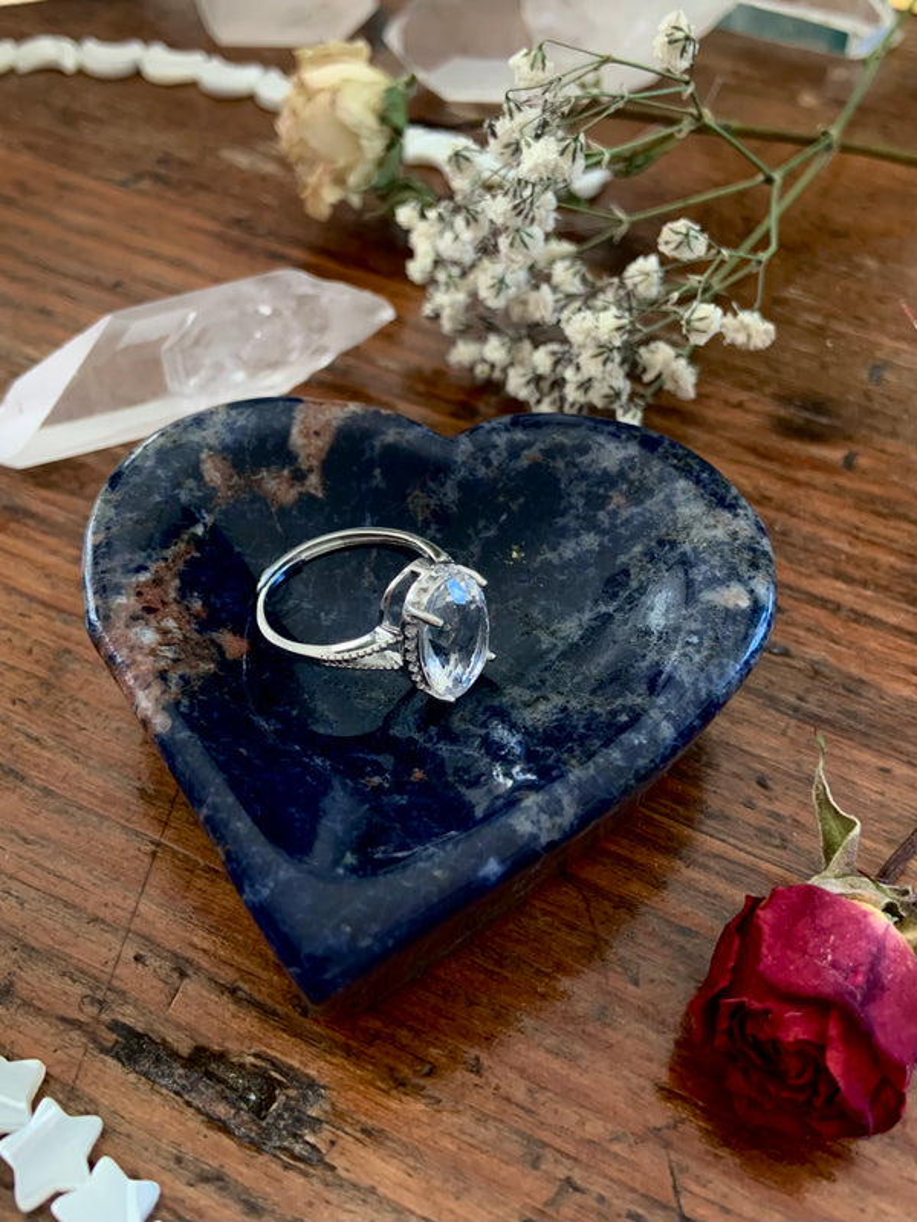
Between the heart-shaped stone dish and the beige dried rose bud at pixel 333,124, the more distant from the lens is the beige dried rose bud.
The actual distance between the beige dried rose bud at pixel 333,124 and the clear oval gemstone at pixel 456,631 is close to 10cm.
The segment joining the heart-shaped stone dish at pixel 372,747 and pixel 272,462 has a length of 4cm.
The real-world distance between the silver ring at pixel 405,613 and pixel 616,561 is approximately 3cm.
